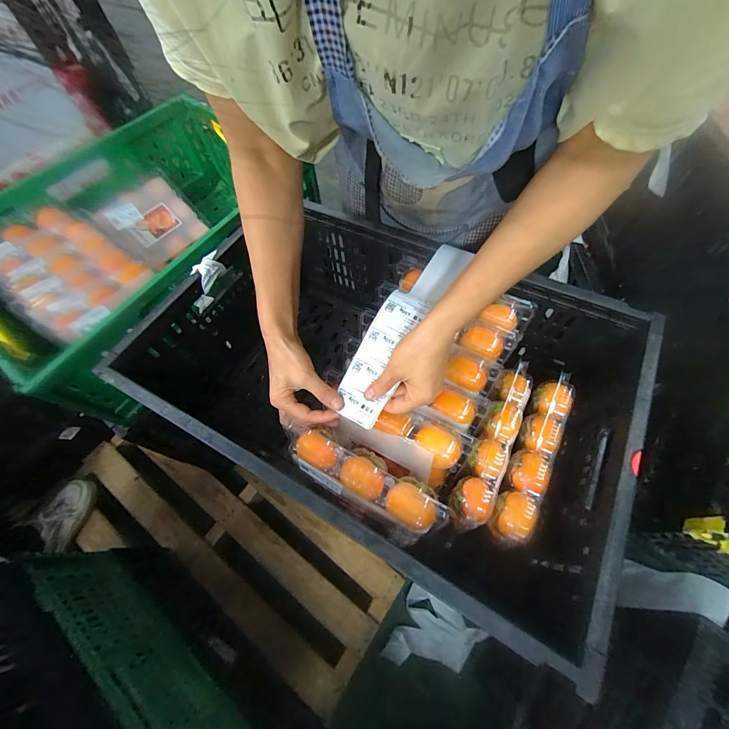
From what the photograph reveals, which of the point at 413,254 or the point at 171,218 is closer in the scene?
the point at 413,254

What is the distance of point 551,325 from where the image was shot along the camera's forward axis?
1.546ft

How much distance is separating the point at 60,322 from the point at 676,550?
1.056 metres

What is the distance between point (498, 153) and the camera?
27.7 centimetres

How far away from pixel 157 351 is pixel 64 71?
6.097 ft

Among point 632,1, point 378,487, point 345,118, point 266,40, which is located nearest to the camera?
point 632,1

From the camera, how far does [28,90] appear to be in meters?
1.106

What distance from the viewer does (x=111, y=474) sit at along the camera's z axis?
95.8 cm

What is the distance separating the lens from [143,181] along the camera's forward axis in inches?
28.39

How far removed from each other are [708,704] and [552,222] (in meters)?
0.654

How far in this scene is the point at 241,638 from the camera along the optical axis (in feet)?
2.477

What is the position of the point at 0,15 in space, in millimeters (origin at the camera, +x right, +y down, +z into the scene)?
(-1160, -1112, 1032)

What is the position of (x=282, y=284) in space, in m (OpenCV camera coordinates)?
(-0.097, -0.095, 0.386)

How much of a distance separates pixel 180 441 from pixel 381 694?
2.714 feet

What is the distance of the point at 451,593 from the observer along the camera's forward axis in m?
0.277

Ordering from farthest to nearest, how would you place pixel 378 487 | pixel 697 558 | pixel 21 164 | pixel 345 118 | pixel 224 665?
pixel 21 164, pixel 224 665, pixel 697 558, pixel 378 487, pixel 345 118

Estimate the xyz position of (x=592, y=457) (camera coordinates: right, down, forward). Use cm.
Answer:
(26.9, 11.0, 38.2)

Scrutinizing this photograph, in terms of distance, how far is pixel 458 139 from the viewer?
10.41 inches

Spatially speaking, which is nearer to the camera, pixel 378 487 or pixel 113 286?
pixel 378 487

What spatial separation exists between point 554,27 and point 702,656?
2.398 ft

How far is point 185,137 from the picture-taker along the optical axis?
2.569 feet

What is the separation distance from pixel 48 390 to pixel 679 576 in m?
1.002

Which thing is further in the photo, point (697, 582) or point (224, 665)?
point (224, 665)
